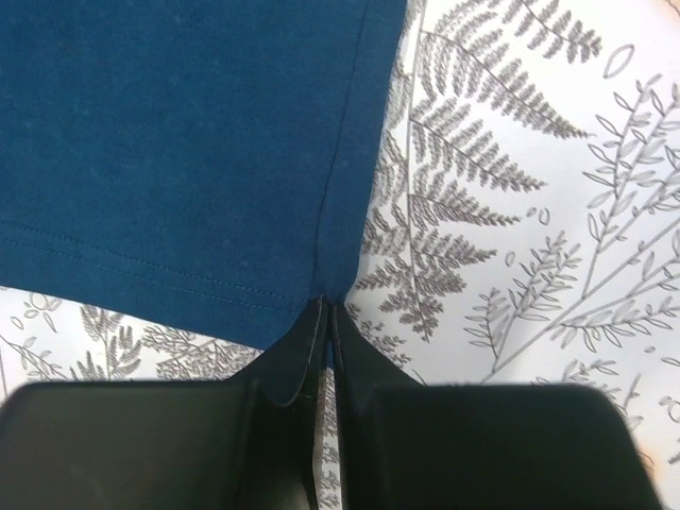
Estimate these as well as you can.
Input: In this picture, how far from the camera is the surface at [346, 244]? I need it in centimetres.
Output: 14.2 centimetres
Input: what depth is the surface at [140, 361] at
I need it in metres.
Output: 0.174 metres
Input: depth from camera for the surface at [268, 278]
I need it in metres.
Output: 0.150 metres
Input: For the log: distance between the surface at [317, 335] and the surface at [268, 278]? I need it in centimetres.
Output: 4.7 centimetres
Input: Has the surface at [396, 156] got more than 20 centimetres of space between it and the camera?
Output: No
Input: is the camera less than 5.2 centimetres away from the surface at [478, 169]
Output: No
